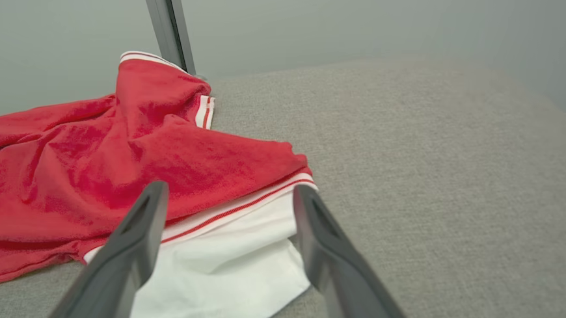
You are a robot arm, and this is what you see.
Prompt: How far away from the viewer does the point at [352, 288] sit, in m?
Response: 0.074 m

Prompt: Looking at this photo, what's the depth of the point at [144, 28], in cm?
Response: 61.0 cm

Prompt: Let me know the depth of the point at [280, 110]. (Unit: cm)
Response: 32.5 cm

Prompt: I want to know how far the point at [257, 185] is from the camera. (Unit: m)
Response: 0.213 m

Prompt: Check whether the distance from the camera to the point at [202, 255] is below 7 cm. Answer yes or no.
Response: no

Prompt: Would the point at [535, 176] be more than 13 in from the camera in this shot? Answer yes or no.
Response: no

